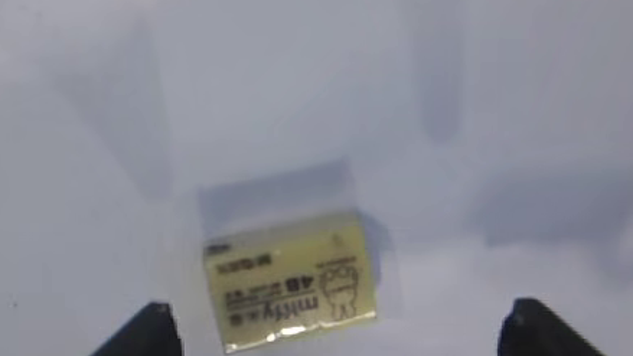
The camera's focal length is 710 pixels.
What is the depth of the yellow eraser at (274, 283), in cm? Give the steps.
Actual span: about 3.2 cm
Edges: (213, 298), (370, 261)
Span in pixels = sqrt((370 - 213)^2 + (298 - 261)^2) = 161 px
Distance from the camera = focal length * actual span / span in pixels = 710 * 3.2 / 161 = 14.1 cm
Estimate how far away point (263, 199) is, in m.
0.144
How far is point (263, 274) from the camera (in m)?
0.138
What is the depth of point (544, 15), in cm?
14.2
